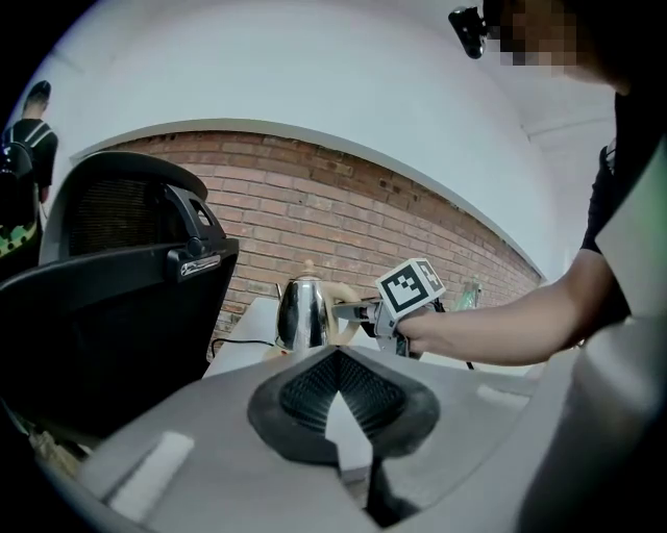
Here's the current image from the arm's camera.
Checking: how far is the spot at pixel (x=361, y=147) from the spot at pixel (x=253, y=267)? Use centimeters. Tell me briefly. -> 65.4 centimeters
Checking: how far is the spot at pixel (x=361, y=147) from my camera right now? Use centimeters. Answer in a sentence. -> The camera is 51.5 centimeters from the spot at pixel (x=361, y=147).
For this image, determine the depth of the spot at pixel (x=250, y=297). Use centimeters. Answer in a sentence. -> It's 64.6 centimeters away.
